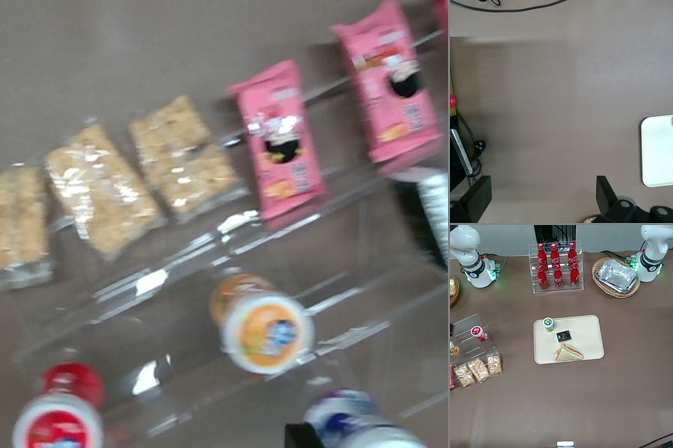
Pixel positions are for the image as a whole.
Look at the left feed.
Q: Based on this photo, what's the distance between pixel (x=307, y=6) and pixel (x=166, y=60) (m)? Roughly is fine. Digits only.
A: 0.14
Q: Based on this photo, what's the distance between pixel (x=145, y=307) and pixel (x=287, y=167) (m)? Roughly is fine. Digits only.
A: 0.19
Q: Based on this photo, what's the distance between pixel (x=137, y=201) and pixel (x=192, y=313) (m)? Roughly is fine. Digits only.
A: 0.13
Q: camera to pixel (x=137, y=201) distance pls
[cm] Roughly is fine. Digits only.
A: 46
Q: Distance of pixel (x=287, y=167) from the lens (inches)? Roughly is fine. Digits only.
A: 18
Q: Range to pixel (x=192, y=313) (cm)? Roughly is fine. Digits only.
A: 52
